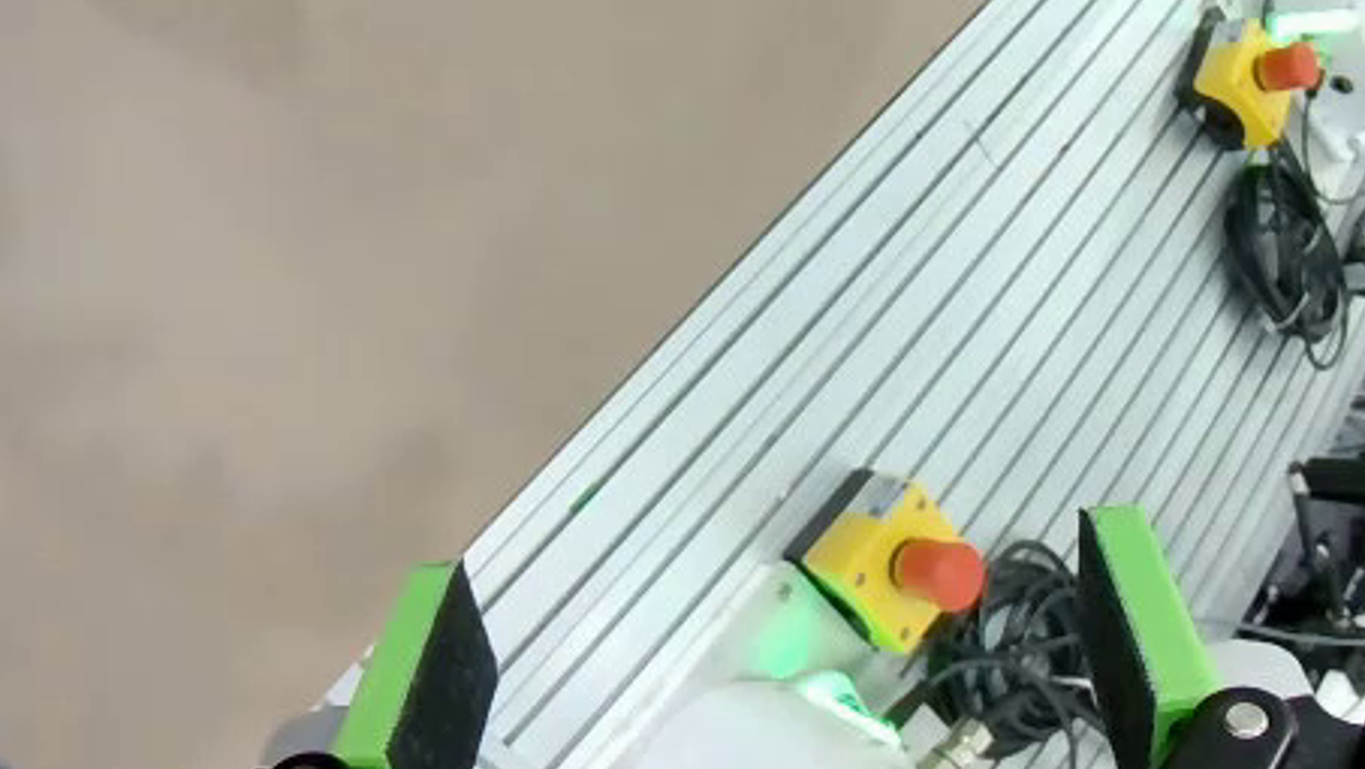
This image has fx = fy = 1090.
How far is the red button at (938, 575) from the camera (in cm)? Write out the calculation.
Physical size ≈ 4.9 cm
Endpoints: (893, 575), (983, 575)
Apparent size = 983 - 893 = 90 px
Depth = focal length × physical size / apparent size = 1090 × 4.9 / 90 = 59.3 cm
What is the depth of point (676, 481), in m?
0.587
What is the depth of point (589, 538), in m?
0.558
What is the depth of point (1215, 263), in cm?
84.8
